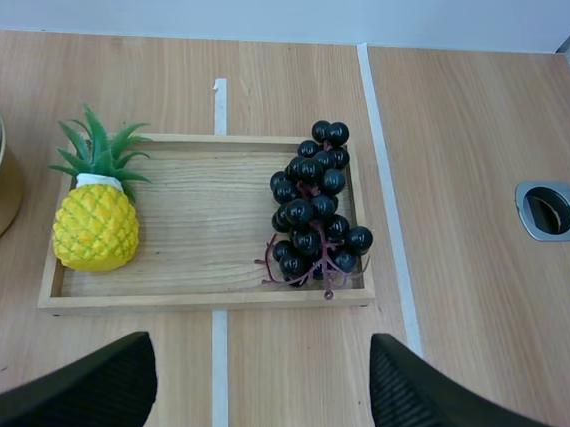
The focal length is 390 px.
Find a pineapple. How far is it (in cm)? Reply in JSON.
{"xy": [95, 237], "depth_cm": 27.3}
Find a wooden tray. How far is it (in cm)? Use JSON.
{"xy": [206, 207], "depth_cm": 35.2}
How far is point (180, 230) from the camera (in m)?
0.342
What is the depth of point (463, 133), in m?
0.429
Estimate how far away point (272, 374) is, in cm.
31.4
